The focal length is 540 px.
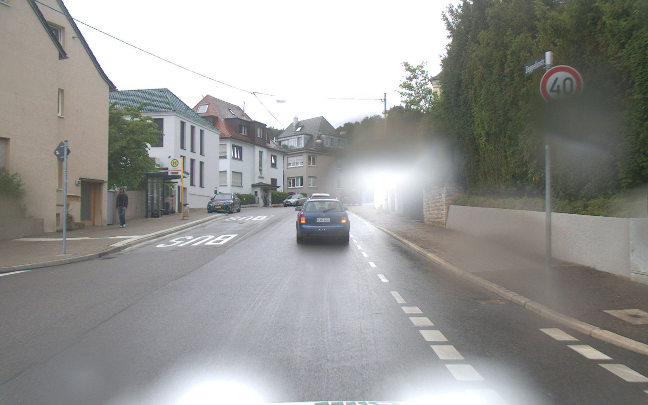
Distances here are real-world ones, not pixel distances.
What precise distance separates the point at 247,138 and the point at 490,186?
51367mm

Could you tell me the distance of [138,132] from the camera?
3358 cm

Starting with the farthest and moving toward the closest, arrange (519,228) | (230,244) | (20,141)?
(20,141) → (230,244) → (519,228)

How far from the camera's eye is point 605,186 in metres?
11.9

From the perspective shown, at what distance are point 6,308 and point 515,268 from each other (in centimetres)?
869

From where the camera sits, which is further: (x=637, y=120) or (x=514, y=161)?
(x=514, y=161)

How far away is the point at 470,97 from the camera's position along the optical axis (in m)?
18.3

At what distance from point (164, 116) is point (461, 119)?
106ft

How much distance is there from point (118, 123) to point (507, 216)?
86.0ft

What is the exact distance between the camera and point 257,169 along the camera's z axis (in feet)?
223

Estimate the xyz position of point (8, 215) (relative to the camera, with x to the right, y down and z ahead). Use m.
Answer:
(-11.45, 0.55, 19.47)

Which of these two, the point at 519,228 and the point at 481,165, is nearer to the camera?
the point at 519,228

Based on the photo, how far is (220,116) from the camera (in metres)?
65.6

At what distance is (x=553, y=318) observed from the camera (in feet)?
24.8

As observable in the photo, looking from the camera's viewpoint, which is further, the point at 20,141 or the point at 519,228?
the point at 20,141

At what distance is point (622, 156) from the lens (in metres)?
10.4

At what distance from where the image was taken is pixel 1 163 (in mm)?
20103

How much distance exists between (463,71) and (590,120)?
748cm

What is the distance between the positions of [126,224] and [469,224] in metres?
16.4

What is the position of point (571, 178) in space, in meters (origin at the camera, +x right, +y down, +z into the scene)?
(5.70, -0.46, 12.82)

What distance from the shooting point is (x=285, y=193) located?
7379 centimetres

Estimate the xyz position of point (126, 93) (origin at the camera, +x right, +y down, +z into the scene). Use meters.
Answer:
(-19.16, -9.46, 51.36)

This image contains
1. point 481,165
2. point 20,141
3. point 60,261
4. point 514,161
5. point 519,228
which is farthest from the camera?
point 20,141
